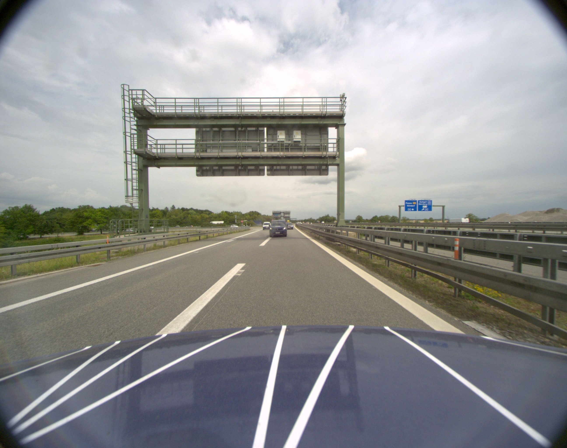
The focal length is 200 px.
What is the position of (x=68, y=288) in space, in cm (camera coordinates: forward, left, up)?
(559, 606, -175)

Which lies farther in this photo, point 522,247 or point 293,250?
point 293,250

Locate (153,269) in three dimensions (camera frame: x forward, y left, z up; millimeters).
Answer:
(7638, 5013, -1674)

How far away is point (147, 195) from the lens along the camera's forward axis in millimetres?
14811

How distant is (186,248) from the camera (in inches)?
548

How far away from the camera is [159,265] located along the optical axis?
8457mm

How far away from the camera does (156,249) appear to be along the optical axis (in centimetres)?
1414

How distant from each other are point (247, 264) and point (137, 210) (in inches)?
448

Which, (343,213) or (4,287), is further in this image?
(343,213)

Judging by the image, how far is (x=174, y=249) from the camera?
44.2 feet

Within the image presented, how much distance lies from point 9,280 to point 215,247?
27.7 feet

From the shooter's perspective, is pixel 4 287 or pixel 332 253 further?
pixel 332 253

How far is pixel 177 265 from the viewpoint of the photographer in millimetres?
8323

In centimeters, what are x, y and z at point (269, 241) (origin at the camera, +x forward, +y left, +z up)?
(1686, 129, -132)

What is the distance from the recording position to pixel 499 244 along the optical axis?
4798 millimetres

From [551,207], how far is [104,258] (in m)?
118

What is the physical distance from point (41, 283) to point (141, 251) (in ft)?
23.2

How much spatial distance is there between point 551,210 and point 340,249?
106199mm

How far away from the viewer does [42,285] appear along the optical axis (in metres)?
6.03

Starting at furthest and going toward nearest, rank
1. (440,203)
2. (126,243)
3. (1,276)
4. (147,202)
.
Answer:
(440,203) > (147,202) > (126,243) > (1,276)

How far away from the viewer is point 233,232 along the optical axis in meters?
33.9

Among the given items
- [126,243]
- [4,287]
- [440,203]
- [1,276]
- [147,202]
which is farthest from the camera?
[440,203]

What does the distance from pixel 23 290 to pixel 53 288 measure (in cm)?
81
